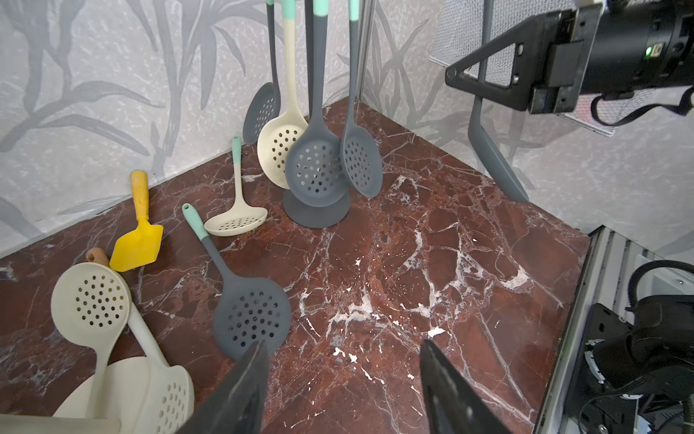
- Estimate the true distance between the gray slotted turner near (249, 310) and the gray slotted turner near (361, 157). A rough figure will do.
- Approx. 10 inches
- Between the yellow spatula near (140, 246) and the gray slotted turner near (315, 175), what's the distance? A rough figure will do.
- Approx. 12 inches
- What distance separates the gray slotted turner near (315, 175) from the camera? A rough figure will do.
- Approx. 14 inches
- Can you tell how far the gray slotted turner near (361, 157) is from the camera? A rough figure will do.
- Approx. 15 inches
